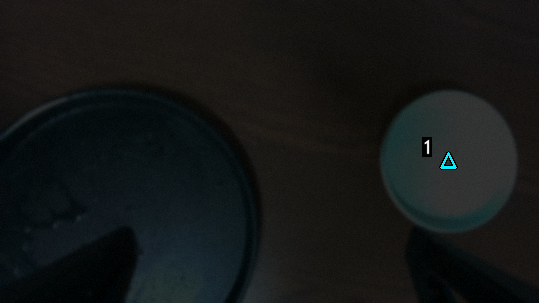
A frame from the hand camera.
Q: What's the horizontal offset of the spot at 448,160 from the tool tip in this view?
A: 25.5 centimeters to the right.
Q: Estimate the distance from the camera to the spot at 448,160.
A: 38.2 centimeters.
